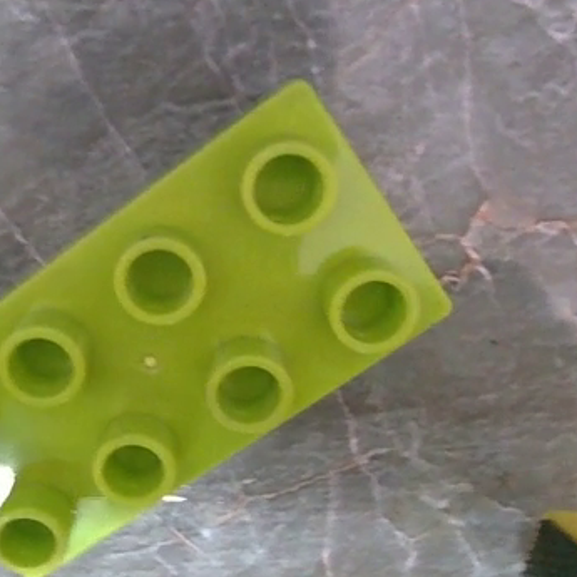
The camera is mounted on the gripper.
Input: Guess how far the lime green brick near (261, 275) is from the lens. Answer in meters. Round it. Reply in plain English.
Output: About 0.07 m from the camera.
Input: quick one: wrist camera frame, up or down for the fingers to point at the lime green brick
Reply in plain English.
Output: That's a move up.
